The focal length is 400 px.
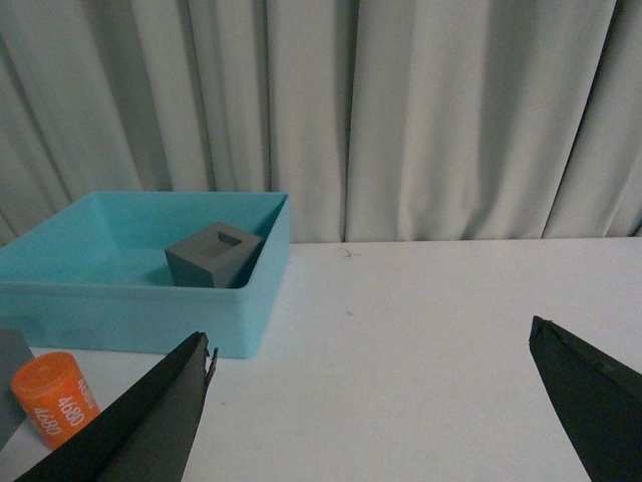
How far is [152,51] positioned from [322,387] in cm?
45.0

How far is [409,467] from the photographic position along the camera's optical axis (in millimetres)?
342

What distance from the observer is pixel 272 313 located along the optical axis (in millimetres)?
519

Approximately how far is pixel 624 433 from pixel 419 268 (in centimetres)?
53.3

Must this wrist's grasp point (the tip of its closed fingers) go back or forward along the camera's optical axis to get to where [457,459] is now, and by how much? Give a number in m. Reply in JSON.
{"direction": "forward", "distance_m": 0.246}

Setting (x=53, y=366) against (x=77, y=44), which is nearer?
(x=53, y=366)

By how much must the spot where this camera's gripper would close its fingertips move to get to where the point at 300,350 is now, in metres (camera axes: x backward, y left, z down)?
(-0.361, 0.033, 0.099)

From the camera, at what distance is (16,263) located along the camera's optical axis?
19.34 inches

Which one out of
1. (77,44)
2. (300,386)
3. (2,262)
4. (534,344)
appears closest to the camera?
(534,344)

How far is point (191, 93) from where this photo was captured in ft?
1.774

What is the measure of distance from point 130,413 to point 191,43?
55.1 cm

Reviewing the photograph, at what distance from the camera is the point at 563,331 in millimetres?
91

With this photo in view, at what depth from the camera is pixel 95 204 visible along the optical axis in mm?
624

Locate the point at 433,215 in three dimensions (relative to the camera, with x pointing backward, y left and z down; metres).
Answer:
(-0.647, -0.181, -0.049)

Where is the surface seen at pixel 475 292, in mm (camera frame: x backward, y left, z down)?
(-546, -211, 64)

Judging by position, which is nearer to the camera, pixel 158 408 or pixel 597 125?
pixel 158 408

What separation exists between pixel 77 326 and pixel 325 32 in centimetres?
45.9

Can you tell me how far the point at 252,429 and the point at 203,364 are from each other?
316 mm

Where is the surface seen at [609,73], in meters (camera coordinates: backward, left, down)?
(-0.501, -0.364, -0.218)

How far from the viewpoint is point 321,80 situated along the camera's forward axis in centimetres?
53.0

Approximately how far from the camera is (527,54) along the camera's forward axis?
19.60 inches

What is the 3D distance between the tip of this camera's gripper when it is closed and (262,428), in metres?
0.321

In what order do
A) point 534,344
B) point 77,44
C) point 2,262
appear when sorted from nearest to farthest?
point 534,344 → point 2,262 → point 77,44

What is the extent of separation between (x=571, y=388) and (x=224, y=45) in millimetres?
520

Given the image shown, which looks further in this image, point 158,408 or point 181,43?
point 181,43

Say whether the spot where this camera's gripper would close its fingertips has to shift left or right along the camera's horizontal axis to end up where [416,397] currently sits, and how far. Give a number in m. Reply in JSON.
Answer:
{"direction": "right", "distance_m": 0.088}

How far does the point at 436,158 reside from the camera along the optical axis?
0.592 metres
